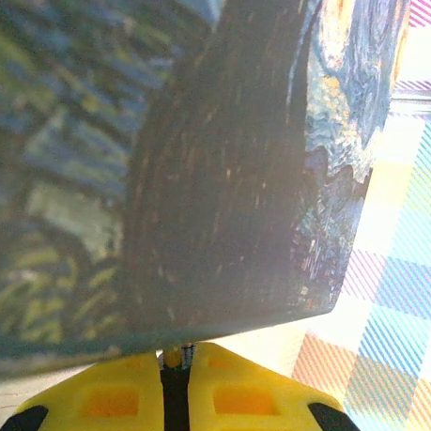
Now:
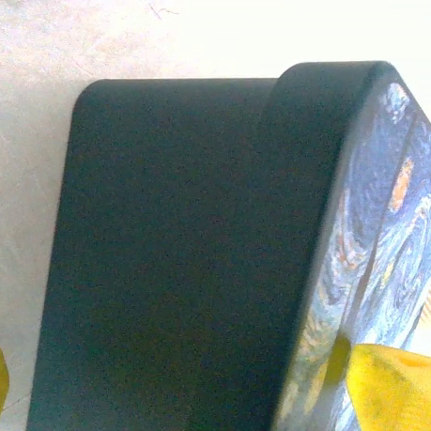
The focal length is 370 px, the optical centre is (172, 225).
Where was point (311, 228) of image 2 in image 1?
moved
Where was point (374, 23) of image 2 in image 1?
out of view
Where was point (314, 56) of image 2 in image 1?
out of view
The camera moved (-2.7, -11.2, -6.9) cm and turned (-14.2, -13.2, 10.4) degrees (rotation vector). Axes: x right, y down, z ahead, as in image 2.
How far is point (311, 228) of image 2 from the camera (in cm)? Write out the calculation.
In image 1: it moved, so can't triangulate
Depth: about 5.5 cm
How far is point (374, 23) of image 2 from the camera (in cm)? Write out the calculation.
In image 1: out of view, so can't triangulate
Depth: about 24.2 cm
